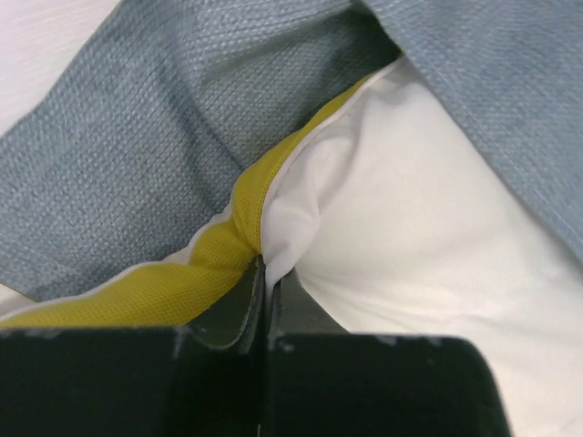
the spot at pixel (241, 289) further from lens than the spot at pixel (455, 184)
Reply YES or NO. NO
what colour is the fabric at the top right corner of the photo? it's a greyish blue.
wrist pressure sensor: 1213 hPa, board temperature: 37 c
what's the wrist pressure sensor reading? 1213 hPa
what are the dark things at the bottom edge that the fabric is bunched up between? they look like the gripper's fingers, pinching the cloth.
Compute the depth of the spot at (137, 164) in camera coordinates. [mm] Roughly is fine. Say it as you would aloud. One hundred sixty-four millimetres
Length of the straight line joining the spot at (137, 164) and the spot at pixel (264, 110), in mm? Roughly is fine. Say it as you would aloud. Sixty-four millimetres
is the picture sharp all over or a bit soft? it's a bit soft, with some areas looking blurry.
